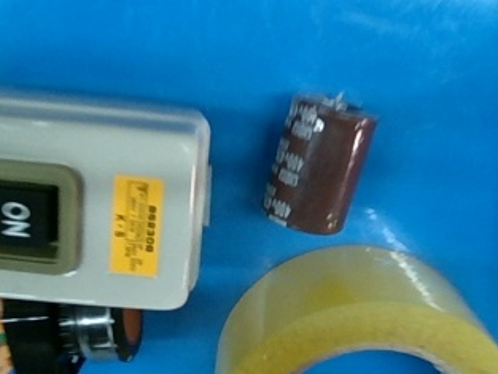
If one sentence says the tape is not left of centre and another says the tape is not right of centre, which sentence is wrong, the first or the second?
the second
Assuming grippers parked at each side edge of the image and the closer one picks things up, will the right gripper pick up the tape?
yes
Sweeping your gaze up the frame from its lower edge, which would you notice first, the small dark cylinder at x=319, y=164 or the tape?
the tape
